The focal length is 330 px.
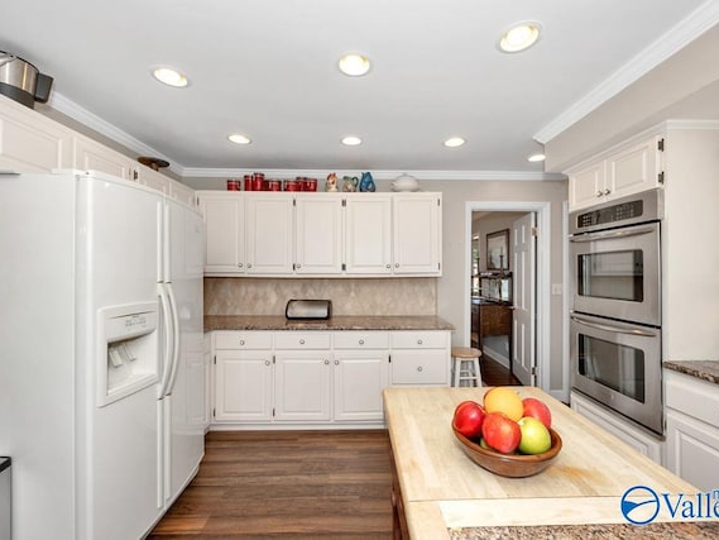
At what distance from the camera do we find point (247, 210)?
10.4 ft

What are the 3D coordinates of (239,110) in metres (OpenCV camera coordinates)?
(-0.78, -1.04, 2.21)

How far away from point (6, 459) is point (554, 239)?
4231 millimetres

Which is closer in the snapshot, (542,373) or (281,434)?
(281,434)

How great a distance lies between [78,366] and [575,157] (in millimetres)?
2946

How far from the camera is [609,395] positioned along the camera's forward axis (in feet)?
6.57

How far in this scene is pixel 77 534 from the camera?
1380 millimetres

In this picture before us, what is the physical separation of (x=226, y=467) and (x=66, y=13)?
266cm

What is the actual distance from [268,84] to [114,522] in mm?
2241

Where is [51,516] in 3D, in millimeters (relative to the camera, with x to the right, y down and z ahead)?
(-1235, 989, 1376)

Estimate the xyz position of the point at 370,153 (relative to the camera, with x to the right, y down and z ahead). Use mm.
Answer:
(107, -1038, 2975)

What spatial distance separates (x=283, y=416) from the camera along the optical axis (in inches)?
114

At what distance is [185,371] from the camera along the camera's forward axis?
2.04m

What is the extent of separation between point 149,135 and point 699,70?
3317mm

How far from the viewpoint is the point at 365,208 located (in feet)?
10.4

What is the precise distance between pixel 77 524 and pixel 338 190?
286cm

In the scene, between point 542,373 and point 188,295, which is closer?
point 188,295

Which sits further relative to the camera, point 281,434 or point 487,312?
point 487,312

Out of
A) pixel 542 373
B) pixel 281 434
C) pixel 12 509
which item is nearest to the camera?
pixel 12 509

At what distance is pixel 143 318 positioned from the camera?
5.35 feet

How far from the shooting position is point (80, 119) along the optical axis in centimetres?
224

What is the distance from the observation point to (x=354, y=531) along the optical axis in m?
1.78

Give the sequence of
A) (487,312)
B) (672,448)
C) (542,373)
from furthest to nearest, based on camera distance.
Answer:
1. (487,312)
2. (542,373)
3. (672,448)
